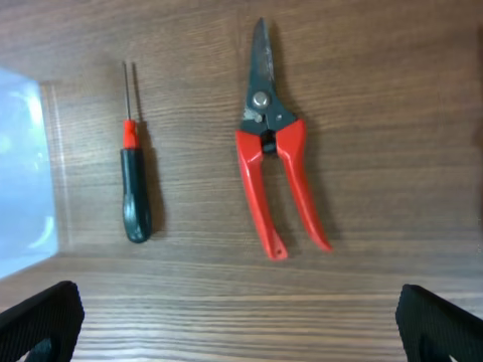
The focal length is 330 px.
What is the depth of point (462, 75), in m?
0.21
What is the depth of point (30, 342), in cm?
7.3
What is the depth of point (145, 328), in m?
0.28
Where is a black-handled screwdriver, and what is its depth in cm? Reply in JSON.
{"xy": [137, 215], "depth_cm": 25.6}
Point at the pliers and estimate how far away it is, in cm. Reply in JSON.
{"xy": [271, 132], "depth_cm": 23.7}
